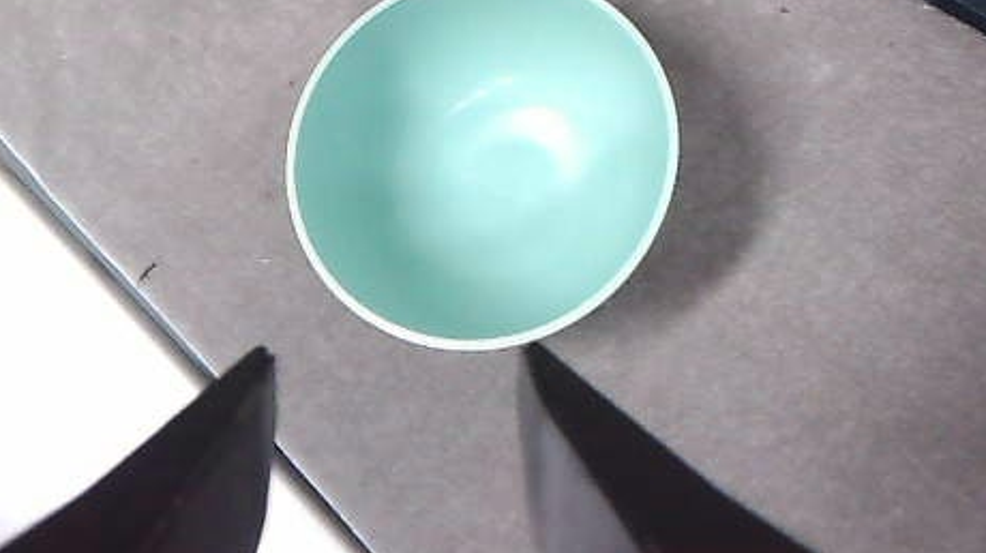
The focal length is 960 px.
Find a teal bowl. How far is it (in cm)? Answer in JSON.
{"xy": [483, 161], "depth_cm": 33.8}
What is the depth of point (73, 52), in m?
0.41
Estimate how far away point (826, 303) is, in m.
0.30
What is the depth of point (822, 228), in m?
0.30
